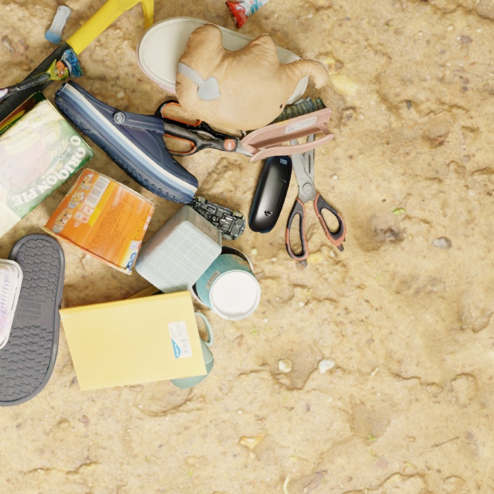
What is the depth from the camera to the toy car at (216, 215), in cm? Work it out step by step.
Opposite edges: (195, 196), (239, 236)
Actual size across the view ≈ 9.5 cm
Apparent size = √((239 - 195)² + (236 - 196)²) = 59 px
Focal length ≈ 630 px
Distance from the camera = focal length · actual size / apparent size = 630 · 9.5 / 59 = 101.4 cm
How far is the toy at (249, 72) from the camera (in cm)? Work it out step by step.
Opposite edges: (179, 57), (324, 86)
Actual size across the view ≈ 21.3 cm
Apparent size = √((324 - 179)² + (86 - 57)²) = 148 px
Distance from the camera = focal length · actual size / apparent size = 630 · 21.3 / 148 = 90.7 cm
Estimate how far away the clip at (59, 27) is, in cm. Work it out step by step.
Opposite edges: (64, 5), (51, 42)
Actual size across the view ≈ 5.9 cm
Apparent size = √((64 - 51)² + (42 - 5)²) = 39 px
Distance from the camera = focal length · actual size / apparent size = 630 · 5.9 / 39 = 95.3 cm
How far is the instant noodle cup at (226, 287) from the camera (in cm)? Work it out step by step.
Opposite edges: (244, 254), (205, 306)
Actual size across the view ≈ 10.3 cm
Apparent size = √((244 - 205)² + (306 - 254)²) = 65 px
Distance from the camera = focal length · actual size / apparent size = 630 · 10.3 / 65 = 99.8 cm
